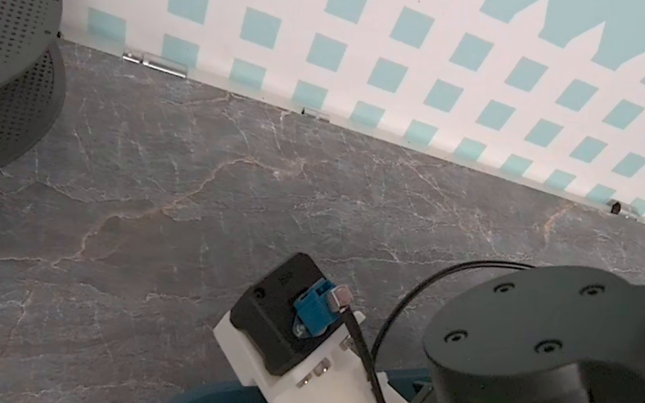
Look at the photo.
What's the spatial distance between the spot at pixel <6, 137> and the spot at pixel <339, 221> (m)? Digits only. 0.240
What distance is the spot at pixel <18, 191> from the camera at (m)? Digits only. 0.373
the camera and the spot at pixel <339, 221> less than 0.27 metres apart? No.
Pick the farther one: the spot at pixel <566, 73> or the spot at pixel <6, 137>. spot at pixel <566, 73>
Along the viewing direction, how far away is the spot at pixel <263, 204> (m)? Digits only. 0.436
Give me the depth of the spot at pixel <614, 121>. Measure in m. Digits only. 0.553
